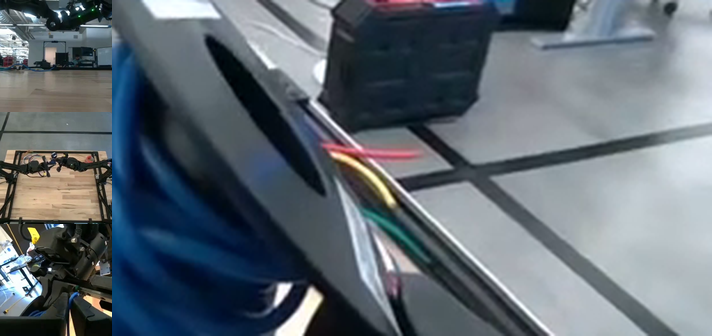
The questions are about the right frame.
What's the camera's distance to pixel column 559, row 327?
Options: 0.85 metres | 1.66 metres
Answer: 1.66 metres
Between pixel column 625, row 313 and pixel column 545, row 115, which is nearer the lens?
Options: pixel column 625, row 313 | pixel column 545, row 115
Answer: pixel column 625, row 313
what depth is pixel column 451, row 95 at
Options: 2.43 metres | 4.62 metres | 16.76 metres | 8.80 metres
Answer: 2.43 metres
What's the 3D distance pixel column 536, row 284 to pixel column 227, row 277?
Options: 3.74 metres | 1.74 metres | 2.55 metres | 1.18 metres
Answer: 1.74 metres
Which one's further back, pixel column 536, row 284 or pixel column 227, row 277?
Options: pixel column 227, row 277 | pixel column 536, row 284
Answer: pixel column 536, row 284
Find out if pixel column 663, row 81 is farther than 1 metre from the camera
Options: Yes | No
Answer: Yes
